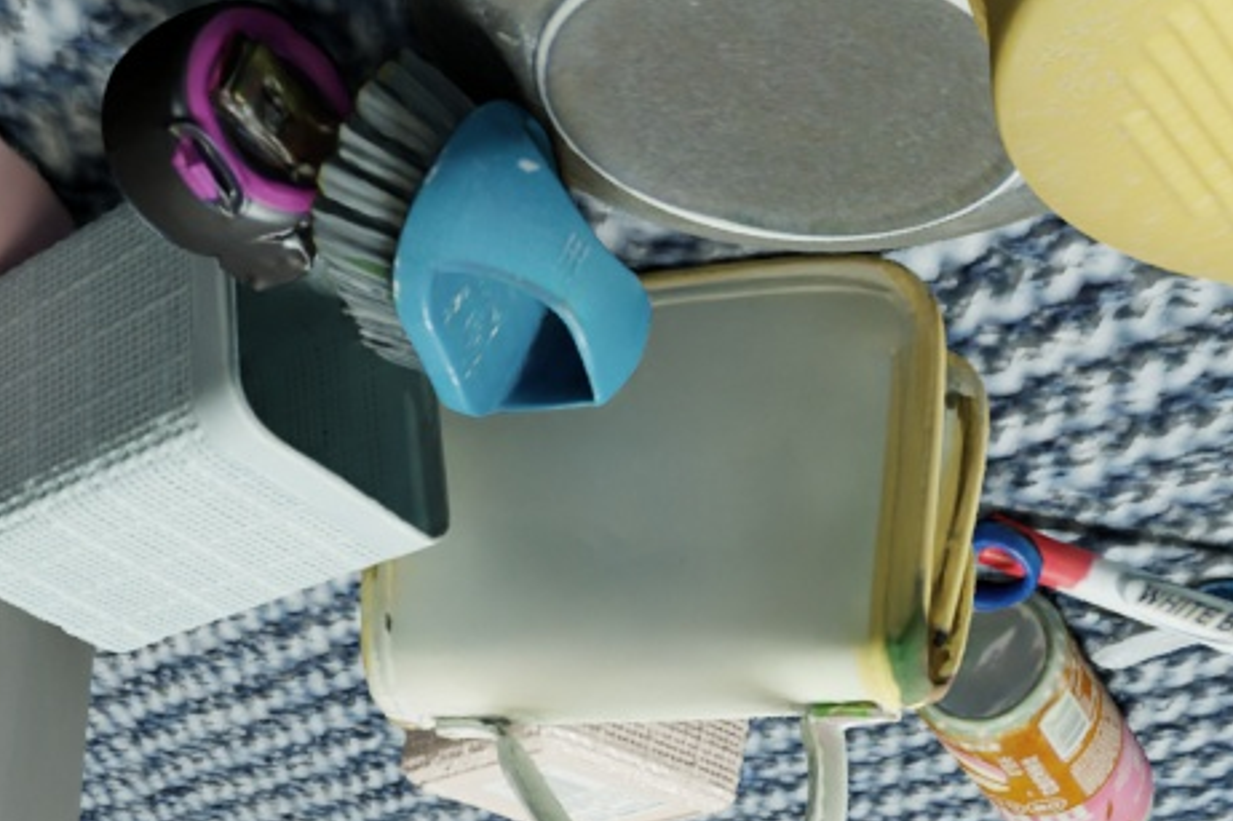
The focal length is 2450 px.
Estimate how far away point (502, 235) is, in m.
0.555
